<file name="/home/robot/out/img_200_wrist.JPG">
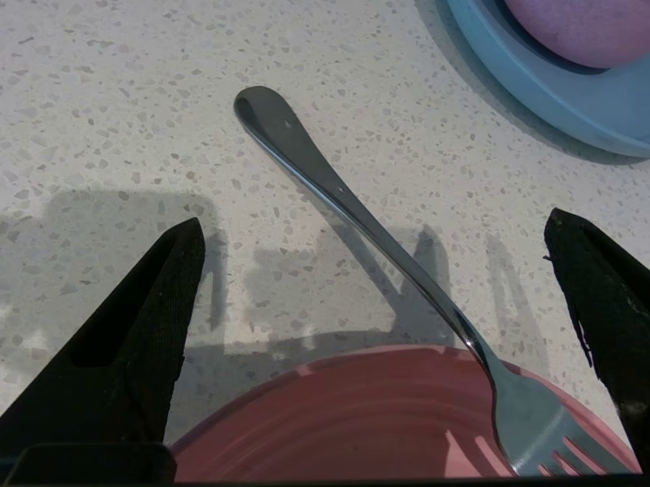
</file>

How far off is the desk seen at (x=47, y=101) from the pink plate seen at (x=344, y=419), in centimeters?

13.8

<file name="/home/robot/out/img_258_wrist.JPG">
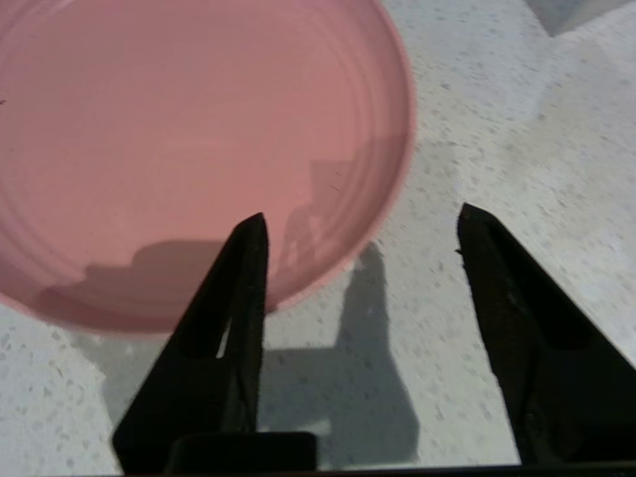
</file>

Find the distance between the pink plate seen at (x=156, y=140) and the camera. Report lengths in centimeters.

20.4

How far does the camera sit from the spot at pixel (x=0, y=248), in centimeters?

18.2

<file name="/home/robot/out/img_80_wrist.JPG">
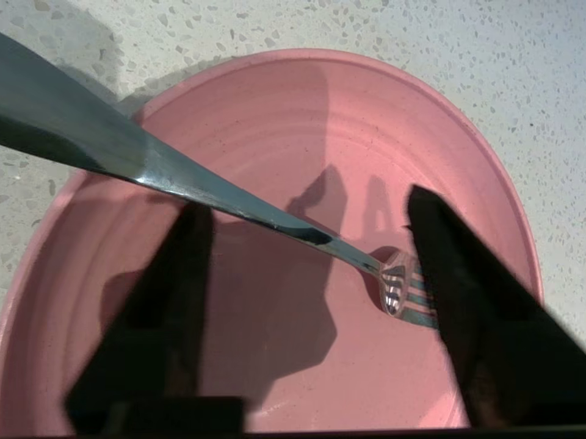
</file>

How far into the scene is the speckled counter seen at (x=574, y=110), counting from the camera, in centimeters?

23.8

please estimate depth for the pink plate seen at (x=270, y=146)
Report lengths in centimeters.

13.4

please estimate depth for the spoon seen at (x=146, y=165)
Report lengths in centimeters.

9.4

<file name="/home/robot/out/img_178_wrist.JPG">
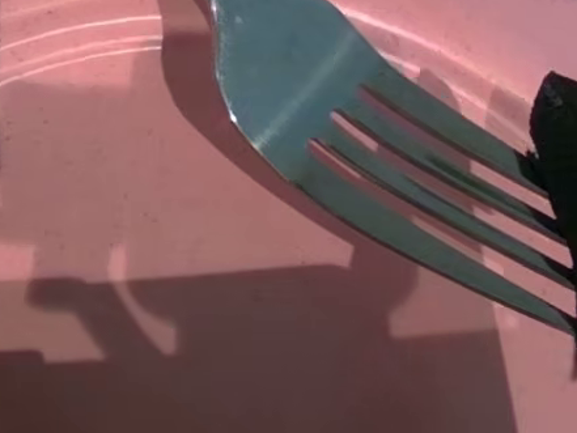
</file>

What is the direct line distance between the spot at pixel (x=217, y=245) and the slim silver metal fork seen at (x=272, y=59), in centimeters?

3.1

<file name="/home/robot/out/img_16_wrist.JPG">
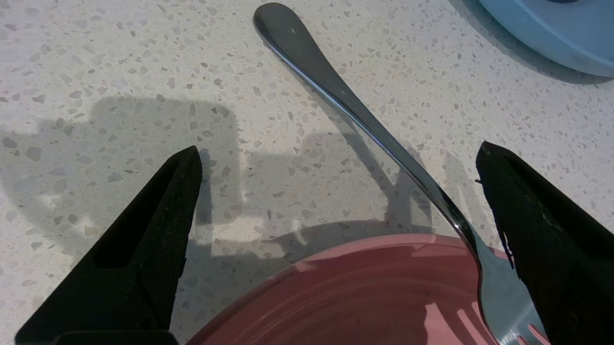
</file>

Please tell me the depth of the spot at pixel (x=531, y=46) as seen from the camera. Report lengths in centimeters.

18.3

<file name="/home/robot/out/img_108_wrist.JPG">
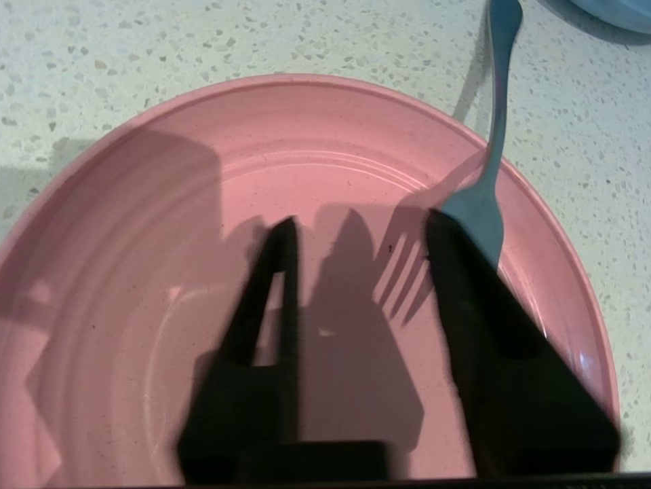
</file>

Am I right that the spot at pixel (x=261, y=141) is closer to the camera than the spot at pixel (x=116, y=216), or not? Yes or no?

No.

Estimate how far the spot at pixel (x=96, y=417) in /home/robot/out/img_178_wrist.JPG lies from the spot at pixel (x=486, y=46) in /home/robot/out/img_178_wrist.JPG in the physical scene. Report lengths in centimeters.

8.8

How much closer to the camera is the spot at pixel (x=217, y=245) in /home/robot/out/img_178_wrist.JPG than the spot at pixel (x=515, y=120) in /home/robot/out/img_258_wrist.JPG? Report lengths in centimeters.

10.1

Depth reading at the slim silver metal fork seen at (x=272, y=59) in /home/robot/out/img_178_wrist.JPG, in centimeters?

12.1

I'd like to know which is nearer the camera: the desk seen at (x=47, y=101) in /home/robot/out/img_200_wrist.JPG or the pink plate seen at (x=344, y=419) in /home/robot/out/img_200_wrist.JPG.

pink plate

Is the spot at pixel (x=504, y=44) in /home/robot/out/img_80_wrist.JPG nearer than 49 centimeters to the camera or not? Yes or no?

Yes.

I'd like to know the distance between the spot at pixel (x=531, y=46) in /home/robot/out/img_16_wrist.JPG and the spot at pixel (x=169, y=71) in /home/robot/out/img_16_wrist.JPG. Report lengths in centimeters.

18.0

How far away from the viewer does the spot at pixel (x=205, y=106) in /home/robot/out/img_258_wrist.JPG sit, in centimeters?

20.7

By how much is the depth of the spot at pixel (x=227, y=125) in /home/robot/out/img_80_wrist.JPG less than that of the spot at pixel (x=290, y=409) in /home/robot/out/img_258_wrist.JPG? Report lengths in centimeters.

5.1

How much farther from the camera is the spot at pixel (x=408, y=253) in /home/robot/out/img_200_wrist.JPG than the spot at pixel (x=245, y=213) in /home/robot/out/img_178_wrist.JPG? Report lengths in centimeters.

3.1

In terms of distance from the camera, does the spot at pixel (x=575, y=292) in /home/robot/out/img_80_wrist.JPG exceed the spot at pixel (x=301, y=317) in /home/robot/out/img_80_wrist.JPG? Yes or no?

Yes.

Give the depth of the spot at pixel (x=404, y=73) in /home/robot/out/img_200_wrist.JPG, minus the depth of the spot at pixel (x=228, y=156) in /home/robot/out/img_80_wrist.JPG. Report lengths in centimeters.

7.2

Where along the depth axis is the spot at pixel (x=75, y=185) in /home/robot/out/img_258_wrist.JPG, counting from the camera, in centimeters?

19.6

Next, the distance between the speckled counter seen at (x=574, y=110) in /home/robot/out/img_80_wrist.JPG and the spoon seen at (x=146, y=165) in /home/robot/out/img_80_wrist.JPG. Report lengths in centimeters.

25.4

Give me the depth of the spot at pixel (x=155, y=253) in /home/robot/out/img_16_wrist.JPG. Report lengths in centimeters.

7.9

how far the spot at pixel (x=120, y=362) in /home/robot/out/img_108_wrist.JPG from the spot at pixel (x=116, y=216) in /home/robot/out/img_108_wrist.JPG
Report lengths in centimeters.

4.1

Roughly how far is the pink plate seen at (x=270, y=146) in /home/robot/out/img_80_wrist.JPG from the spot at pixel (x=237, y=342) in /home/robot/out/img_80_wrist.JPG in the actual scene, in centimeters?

6.6

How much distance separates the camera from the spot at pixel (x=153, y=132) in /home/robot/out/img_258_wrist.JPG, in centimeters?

20.4

